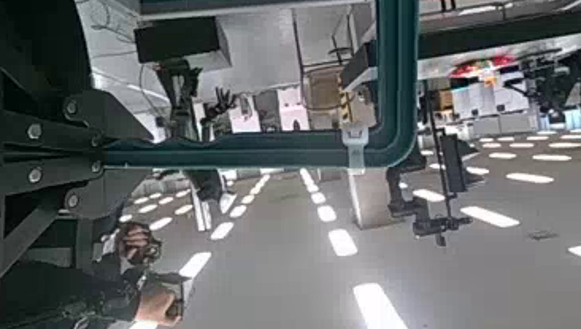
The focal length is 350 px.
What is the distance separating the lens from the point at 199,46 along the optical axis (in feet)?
7.69

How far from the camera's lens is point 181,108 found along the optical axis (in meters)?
2.35

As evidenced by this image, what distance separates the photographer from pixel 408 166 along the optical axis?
169.5 cm

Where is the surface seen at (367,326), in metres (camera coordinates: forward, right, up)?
(3.030, 0.677, -1.426)

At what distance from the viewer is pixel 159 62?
7.847ft

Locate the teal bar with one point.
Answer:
(242, 151)

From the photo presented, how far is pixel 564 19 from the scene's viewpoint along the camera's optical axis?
1298 mm

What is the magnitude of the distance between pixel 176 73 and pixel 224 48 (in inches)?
15.83

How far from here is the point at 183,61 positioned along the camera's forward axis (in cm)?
246.1

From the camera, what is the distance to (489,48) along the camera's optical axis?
4.313 feet

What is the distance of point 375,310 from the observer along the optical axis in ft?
10.58

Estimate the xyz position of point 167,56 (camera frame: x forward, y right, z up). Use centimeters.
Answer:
(235.8, -84.4, 74.4)
